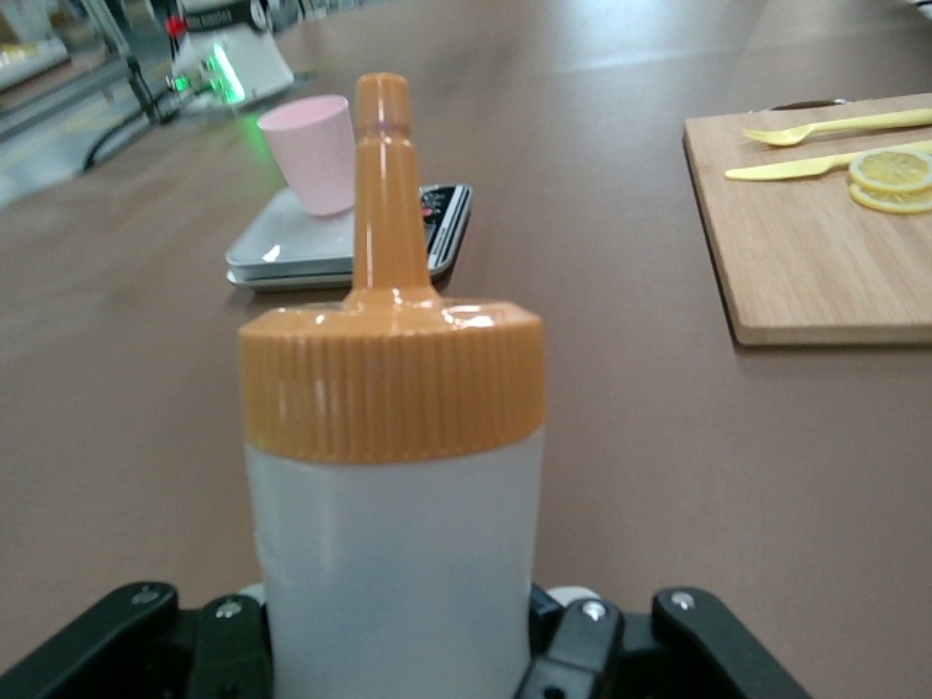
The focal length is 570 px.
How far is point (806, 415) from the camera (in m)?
0.305
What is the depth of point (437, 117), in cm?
75.3
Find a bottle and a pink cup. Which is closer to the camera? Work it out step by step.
Bottle: pixel (393, 401), depth ≈ 7.6 cm
Pink cup: pixel (309, 131), depth ≈ 44.0 cm
Depths: 7.6 < 44.0
Closer to the camera: bottle
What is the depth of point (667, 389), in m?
0.337
